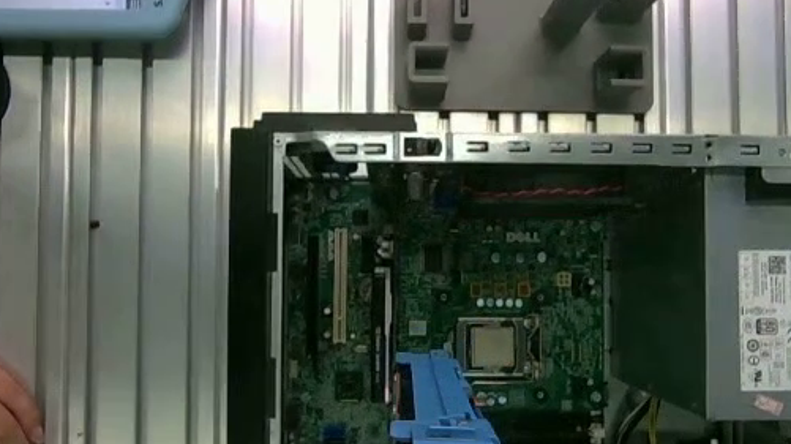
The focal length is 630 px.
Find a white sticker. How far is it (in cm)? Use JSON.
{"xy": [776, 277], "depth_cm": 34.7}
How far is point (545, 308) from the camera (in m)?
0.486
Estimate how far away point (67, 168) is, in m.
0.502
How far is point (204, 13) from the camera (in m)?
0.507
